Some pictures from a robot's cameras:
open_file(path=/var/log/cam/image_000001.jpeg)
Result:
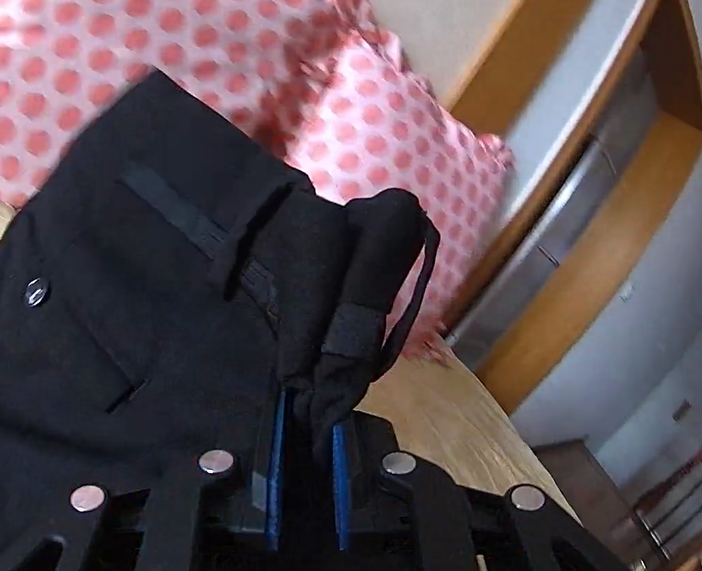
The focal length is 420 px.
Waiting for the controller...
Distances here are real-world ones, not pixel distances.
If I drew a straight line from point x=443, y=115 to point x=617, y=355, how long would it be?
Measured point to point, point x=443, y=115 and point x=617, y=355 are 223.7 cm apart.
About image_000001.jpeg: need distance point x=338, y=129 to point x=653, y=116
Going straight from point x=338, y=129 to point x=653, y=116 covers 180.8 cm.
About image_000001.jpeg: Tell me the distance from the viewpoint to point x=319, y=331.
In camera coordinates, point x=319, y=331 has a depth of 10.7 cm.
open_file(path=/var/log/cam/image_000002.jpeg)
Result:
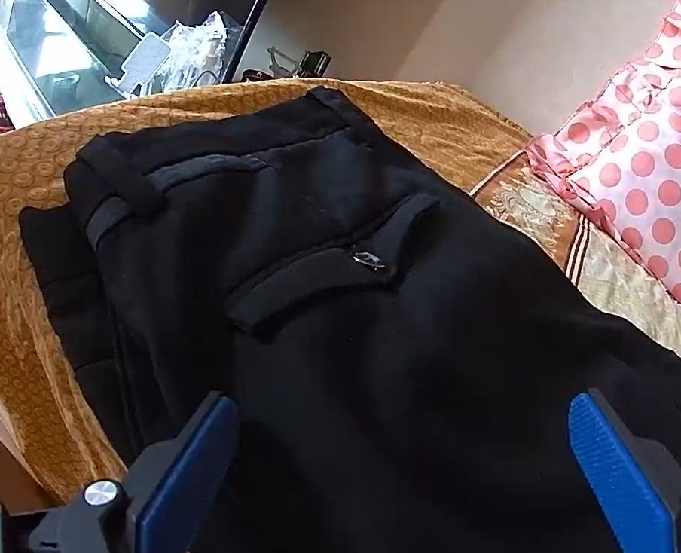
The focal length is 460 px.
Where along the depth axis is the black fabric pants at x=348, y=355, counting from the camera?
From the lens, the black fabric pants at x=348, y=355 are about 14.7 cm away.
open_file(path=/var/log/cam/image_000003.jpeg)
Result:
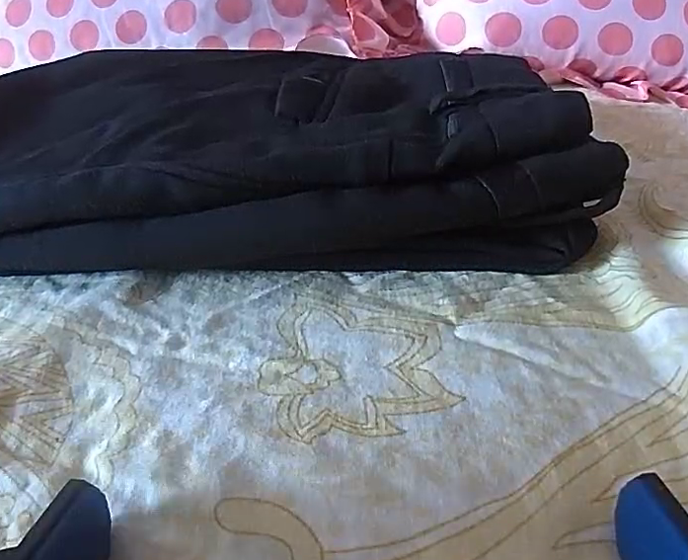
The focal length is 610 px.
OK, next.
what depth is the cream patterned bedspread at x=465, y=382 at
The camera depth at the cream patterned bedspread at x=465, y=382 is 14.2 cm.
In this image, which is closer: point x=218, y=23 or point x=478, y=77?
Of point x=218, y=23 and point x=478, y=77, the camera is closer to point x=478, y=77.
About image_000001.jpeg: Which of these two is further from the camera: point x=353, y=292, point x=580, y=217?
Depth comparison of point x=353, y=292 and point x=580, y=217: the farther is point x=580, y=217.
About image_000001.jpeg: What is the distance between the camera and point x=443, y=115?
The camera sees point x=443, y=115 at a depth of 63.0 cm.
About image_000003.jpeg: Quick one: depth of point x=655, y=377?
The camera sees point x=655, y=377 at a depth of 13.9 cm.
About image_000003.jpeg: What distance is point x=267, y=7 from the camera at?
Point x=267, y=7 appears at a camera distance of 45.2 cm.
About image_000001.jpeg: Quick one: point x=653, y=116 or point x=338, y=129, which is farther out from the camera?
As for point x=338, y=129 and point x=653, y=116, the farther away is point x=653, y=116.
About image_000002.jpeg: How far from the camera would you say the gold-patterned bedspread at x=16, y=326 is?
The photo places the gold-patterned bedspread at x=16, y=326 at a depth of 20.5 cm.
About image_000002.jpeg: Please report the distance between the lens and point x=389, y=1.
Point x=389, y=1 is at a depth of 64.6 cm.
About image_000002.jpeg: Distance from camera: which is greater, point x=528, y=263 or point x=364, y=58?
Out of point x=528, y=263 and point x=364, y=58, the one further from the camera is point x=364, y=58.
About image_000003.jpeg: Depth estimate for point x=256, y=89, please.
The camera is separated from point x=256, y=89 by 26.7 cm.
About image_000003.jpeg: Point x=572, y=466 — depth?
Seen from the camera, point x=572, y=466 lies at a depth of 11.6 cm.
